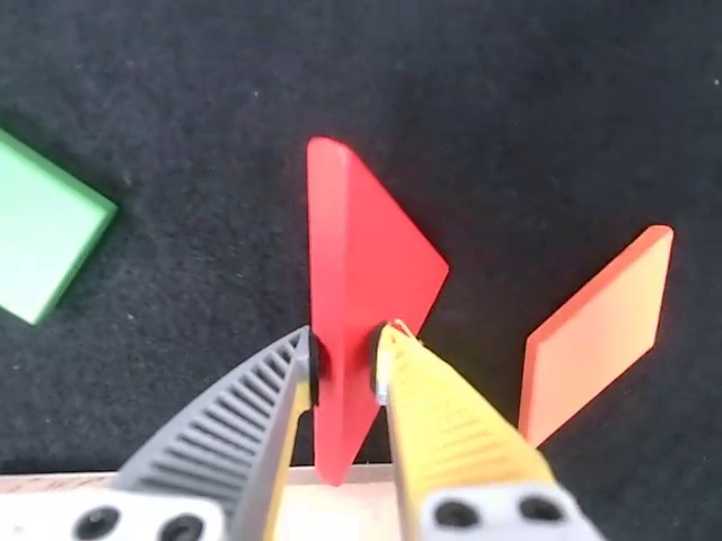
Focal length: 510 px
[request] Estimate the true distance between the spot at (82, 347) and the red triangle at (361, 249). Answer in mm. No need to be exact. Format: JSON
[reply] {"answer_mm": 80}
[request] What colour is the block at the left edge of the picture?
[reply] The block at the left edge is green.
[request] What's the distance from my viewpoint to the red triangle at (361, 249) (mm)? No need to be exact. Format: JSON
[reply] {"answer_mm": 109}
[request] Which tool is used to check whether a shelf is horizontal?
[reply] A spirit level
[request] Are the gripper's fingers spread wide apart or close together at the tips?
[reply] The fingertips are close together, with a block between them.
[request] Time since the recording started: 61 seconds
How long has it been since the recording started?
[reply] It has been 61 seconds since the recording started.
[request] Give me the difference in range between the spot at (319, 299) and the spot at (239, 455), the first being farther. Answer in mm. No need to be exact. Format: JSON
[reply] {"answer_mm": 31}
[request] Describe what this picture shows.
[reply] A two-fingered gripper is positioned around a flat coloured block on a dark surface, with other coloured blocks nearby and a pale strip along the bottom.
